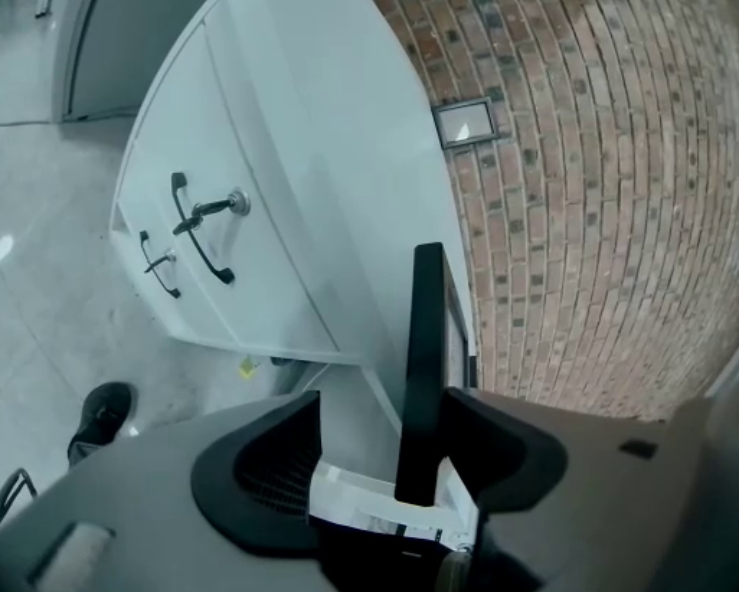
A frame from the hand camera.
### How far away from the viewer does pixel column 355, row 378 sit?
The depth is 843mm.

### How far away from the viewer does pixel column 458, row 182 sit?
The depth is 538mm.

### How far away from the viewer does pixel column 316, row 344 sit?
The depth is 205mm.

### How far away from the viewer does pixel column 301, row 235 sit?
The depth is 138mm.

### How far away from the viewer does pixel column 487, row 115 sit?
The depth is 399mm.

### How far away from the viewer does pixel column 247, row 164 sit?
The depth is 121mm.

